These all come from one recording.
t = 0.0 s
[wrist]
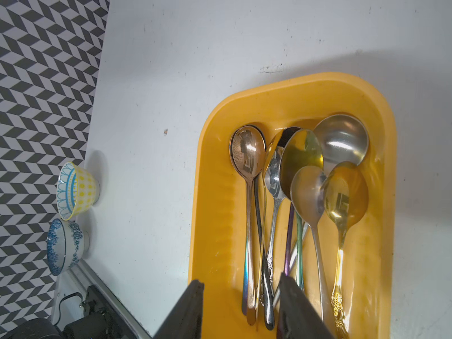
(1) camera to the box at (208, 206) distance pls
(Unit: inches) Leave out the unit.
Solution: 7.9
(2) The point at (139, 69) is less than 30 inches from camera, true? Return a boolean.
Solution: True
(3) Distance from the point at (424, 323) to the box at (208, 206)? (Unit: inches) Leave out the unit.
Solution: 7.7
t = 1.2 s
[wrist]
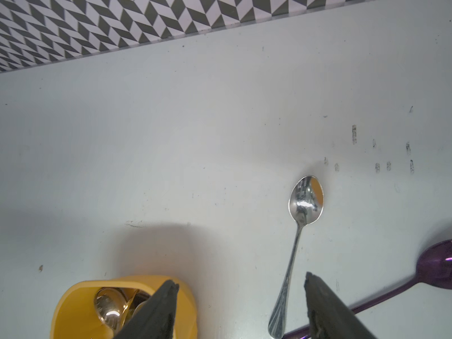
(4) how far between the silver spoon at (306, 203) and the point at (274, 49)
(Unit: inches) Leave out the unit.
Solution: 8.3
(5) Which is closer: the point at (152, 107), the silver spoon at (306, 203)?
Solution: silver spoon at (306, 203)
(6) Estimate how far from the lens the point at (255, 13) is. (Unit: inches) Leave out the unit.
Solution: 10.7
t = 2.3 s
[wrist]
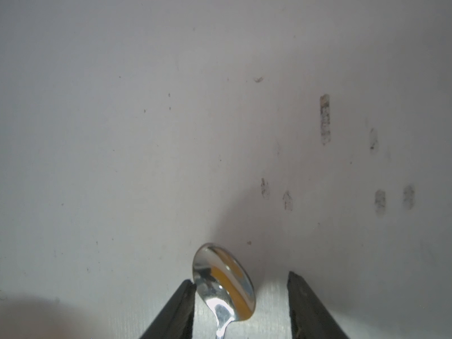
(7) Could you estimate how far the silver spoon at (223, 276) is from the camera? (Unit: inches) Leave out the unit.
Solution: 3.8
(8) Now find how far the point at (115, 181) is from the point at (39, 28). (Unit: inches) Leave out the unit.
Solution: 5.2
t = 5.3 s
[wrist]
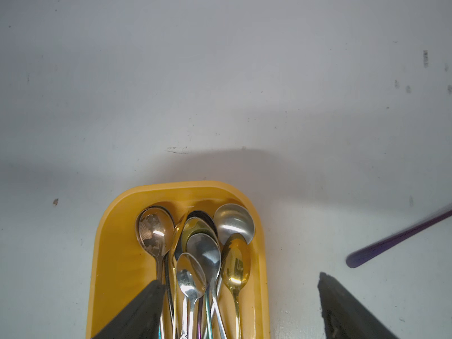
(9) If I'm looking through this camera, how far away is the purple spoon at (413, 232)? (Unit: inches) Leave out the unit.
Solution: 7.7
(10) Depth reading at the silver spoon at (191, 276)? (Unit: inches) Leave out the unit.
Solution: 7.2
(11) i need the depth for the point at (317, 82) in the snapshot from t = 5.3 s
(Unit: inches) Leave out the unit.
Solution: 9.7
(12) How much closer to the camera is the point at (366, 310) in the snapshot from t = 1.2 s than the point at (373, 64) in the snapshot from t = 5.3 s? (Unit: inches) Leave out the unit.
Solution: 2.0
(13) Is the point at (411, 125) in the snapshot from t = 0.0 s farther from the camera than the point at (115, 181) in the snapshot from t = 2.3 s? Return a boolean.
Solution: True
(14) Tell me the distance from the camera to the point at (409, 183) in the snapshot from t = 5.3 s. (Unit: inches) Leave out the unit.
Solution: 8.1
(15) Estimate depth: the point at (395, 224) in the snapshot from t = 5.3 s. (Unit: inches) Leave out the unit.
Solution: 7.8
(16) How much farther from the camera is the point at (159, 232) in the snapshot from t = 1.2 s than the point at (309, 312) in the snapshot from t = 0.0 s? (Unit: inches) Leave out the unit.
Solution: 7.8
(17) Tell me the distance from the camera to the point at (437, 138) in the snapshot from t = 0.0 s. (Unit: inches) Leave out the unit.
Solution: 5.9
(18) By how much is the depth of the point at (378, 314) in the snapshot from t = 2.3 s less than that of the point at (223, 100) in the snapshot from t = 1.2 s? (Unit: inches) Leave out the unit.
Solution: 7.9
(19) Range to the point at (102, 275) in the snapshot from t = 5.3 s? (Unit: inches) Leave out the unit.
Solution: 7.0
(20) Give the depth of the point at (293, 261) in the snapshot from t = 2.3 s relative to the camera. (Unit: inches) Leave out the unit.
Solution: 3.7
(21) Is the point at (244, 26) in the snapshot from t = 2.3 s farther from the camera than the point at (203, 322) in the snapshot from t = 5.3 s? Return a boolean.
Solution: False
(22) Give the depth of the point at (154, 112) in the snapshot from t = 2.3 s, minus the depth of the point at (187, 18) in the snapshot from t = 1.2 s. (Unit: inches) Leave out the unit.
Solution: -6.6
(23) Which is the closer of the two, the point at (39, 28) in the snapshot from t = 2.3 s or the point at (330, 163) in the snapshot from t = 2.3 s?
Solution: point at (330, 163) in the snapshot from t = 2.3 s
